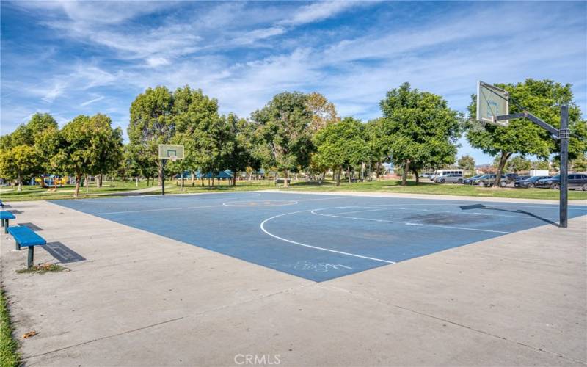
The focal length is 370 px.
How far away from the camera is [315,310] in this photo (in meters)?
5.27

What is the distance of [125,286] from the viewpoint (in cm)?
657

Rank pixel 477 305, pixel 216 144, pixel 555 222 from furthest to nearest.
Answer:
pixel 216 144 → pixel 555 222 → pixel 477 305

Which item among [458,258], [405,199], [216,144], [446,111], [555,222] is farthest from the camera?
[216,144]

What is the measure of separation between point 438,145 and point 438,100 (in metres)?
7.18

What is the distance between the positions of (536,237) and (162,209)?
60.3 feet

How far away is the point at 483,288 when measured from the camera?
20.8ft

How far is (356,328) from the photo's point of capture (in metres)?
4.65

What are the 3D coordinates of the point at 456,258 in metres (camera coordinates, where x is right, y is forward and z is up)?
(3.80, 8.59, -1.76)

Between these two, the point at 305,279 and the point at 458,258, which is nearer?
the point at 305,279

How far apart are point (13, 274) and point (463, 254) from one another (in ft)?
32.7

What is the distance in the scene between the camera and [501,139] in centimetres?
3788

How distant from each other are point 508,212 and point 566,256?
1107cm

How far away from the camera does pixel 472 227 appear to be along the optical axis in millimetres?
13789

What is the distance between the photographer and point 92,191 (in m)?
44.6

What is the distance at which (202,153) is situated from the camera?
5047cm

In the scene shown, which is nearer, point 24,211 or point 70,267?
point 70,267

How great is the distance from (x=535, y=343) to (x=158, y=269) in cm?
668

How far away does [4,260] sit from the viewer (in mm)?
8688

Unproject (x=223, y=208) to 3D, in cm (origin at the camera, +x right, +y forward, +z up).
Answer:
(-417, 2188, -151)

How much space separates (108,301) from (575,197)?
111 feet

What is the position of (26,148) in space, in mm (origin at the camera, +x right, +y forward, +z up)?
(-36603, 50312, 4770)

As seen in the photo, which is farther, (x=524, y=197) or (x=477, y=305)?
(x=524, y=197)
